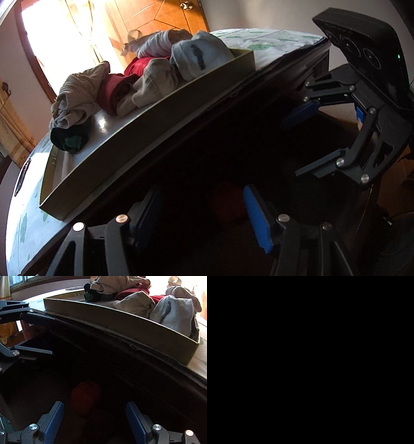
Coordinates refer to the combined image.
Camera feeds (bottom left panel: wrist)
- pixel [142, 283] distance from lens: 244 mm
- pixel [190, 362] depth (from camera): 103 mm
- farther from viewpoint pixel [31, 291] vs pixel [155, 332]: pixel [31, 291]
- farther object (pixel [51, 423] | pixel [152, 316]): pixel [152, 316]
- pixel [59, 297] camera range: 261 mm
